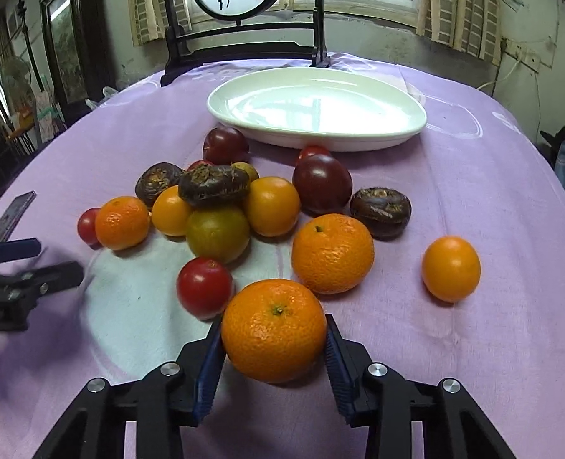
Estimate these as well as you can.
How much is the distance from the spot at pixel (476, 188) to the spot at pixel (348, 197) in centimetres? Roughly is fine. 15
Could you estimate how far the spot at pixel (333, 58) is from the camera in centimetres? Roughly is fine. 51
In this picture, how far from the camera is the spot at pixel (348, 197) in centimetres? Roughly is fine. 17
